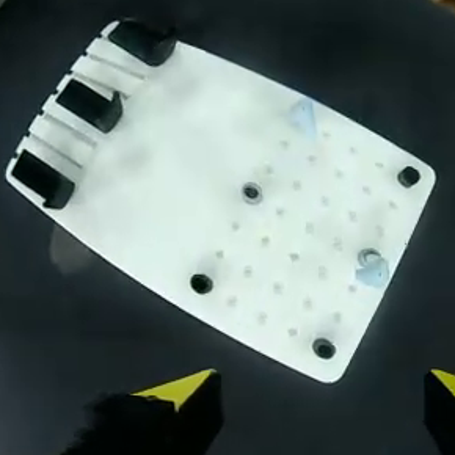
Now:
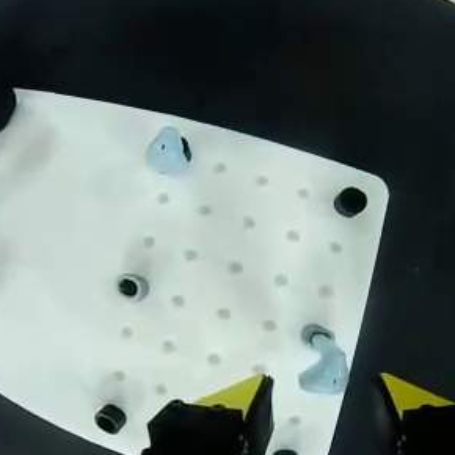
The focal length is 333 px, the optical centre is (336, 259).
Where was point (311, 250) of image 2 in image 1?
[376, 202]
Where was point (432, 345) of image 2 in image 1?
[446, 295]
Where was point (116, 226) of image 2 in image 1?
[247, 154]
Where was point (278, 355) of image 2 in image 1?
[339, 264]
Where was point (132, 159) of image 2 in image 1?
[265, 113]
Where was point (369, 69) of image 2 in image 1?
[438, 93]
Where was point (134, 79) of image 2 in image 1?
[271, 60]
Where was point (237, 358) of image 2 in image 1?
[311, 259]
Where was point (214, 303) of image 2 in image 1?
[304, 219]
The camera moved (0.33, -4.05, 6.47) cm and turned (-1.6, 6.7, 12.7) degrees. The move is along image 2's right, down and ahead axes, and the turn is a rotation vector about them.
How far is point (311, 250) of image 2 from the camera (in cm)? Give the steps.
Same point in image 1: (376, 202)
Lens distortion: small
Corrected for the turn = (376, 202) rotated by (1.6, -6.7, -12.7) degrees = (323, 190)
Parallax in y = 190 - 250 = -60 px
Pixels from centre = 190 - 259 = -69 px
Depth = (focal length * move down - pixels from centre * move ahead) / parallax = (333 * (-4.05) - (-69) * 6.47) / (-60) = (-1348.65 - (-446.43)) / (-60) = -902.22 / (-60) = 15.0 cm
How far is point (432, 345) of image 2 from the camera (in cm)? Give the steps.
Same point in image 1: (446, 295)
Lens distortion: too large to triangulate
Estimated depth ≈ 16.3 cm
